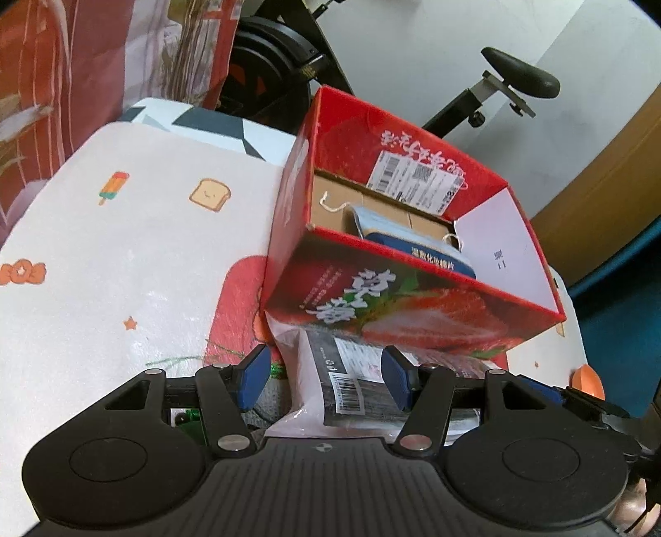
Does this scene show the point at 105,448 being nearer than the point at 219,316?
Yes

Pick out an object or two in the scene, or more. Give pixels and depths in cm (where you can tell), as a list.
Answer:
- printed cloth [124,256]: 23.8 cm
- strawberry box [397,306]: 23.6 cm
- blue pack [434,254]

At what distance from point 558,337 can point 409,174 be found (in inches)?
16.75

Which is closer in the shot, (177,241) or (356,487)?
(356,487)

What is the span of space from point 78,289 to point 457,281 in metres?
0.307

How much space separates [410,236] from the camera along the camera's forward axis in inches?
13.01

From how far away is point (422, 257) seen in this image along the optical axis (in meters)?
0.305

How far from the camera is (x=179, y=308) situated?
239 millimetres

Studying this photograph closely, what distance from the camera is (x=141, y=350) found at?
0.682 ft

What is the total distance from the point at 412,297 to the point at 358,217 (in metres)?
0.133

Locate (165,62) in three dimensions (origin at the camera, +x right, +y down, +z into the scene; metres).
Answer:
(-0.257, -0.346, 0.357)

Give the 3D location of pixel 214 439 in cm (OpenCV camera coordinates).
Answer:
(-2.4, 3.6, 5.8)

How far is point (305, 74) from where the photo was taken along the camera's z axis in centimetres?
67.2

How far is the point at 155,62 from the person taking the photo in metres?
0.330

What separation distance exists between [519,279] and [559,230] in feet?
1.526

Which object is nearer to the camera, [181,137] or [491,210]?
[181,137]

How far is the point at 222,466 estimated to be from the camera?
50 mm

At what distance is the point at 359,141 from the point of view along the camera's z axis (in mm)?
346
